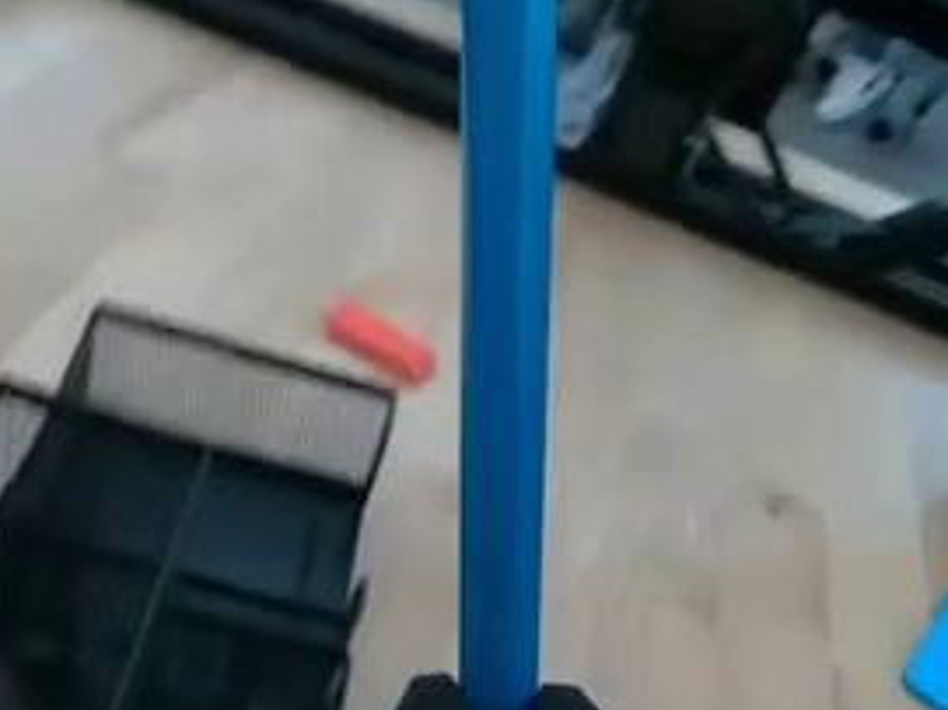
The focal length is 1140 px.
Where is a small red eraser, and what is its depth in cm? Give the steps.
Position in the image: (358, 327)
Edges: (329, 311), (431, 372)
Span in pixels = √((431 − 329)² + (372 − 311)²) = 119 px
Physical span ≈ 5.1 cm
Distance = focal length × physical span / span in pixels = 1140 × 5.1 / 119 = 48.9 cm
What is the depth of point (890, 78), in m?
3.19
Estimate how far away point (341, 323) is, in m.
0.48
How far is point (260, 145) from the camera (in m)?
0.57
